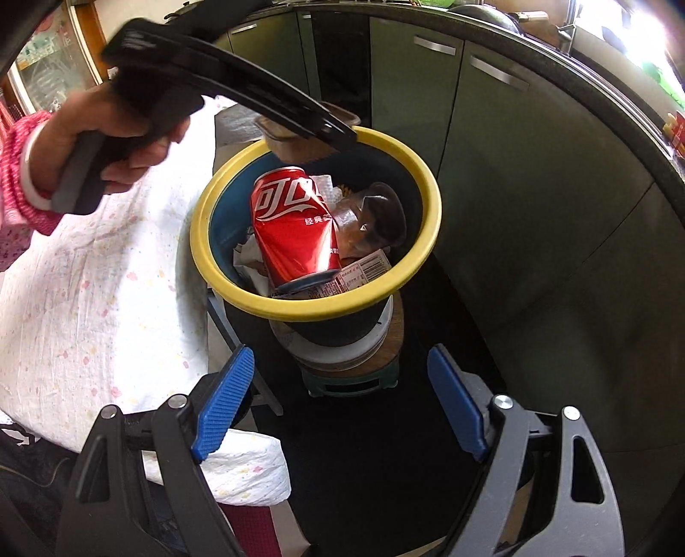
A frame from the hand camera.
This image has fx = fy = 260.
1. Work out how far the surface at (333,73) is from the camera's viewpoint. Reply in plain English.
Roughly 0.917m.
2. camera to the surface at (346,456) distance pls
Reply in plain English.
It's roughly 0.650m from the lens.
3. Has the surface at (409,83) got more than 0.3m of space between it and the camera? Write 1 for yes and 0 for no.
1
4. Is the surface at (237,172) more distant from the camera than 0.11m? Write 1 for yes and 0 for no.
1
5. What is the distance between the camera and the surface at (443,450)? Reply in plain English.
It's 0.624m away.
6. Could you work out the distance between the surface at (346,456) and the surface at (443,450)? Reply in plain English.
It's about 0.293m.
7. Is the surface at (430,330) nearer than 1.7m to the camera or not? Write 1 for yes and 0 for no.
1
